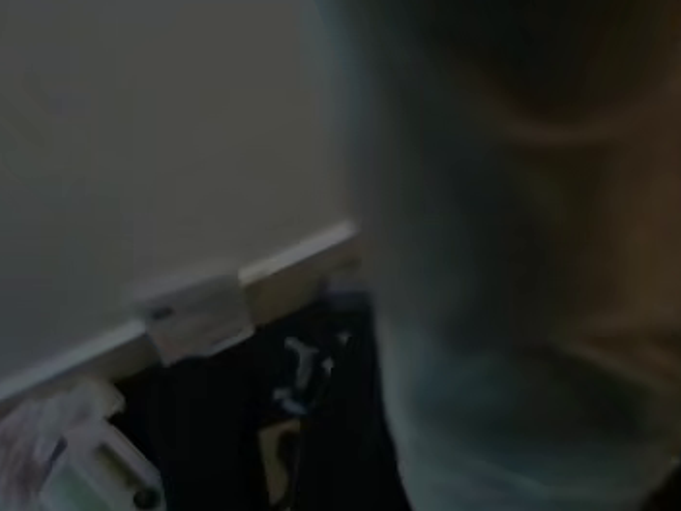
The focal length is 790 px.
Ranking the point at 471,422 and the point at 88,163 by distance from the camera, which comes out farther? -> point at 88,163
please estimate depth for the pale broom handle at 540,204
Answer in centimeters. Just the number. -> 4.0
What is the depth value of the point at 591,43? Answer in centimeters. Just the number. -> 4.4
